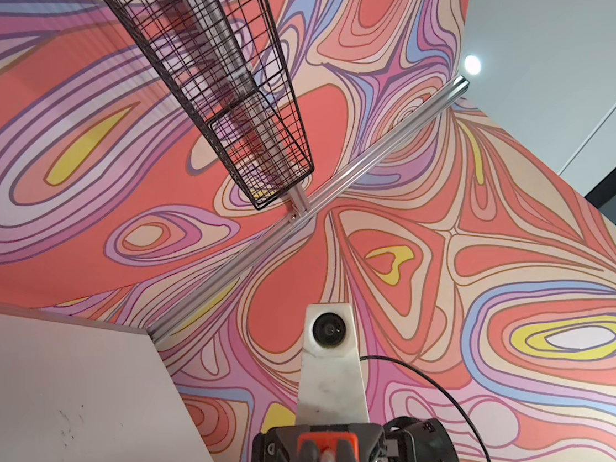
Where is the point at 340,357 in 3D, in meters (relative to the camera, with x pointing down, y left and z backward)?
(0.077, -0.021, -0.237)

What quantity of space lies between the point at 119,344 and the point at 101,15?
1.740ft

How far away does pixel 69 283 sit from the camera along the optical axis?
2.034 ft

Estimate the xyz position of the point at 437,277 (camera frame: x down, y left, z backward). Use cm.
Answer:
(9.6, -28.6, -80.2)

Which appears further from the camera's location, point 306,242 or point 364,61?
point 306,242

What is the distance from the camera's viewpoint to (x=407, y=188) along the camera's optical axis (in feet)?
2.929

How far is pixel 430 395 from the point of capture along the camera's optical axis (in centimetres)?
72.9

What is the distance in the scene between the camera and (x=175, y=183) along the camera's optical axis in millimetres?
628

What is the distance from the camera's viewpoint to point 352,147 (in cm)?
88.1

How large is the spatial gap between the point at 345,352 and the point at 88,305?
619 mm

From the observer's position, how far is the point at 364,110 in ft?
2.677

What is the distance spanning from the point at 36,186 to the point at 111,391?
0.322 m

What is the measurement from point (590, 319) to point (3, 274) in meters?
1.013

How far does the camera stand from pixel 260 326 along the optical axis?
0.857 meters

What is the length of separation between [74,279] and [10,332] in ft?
0.402

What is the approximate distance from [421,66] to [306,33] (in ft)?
1.202

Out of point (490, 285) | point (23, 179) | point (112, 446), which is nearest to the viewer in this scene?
point (23, 179)

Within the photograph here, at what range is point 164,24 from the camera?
0.442m

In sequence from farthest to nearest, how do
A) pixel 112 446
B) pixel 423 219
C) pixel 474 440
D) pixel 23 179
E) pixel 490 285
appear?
pixel 423 219, pixel 490 285, pixel 474 440, pixel 112 446, pixel 23 179

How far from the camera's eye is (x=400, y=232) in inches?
33.74

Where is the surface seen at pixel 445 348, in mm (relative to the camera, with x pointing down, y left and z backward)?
(231, -287, -750)

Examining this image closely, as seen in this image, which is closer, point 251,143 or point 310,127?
point 251,143

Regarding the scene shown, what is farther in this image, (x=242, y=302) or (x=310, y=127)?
(x=242, y=302)
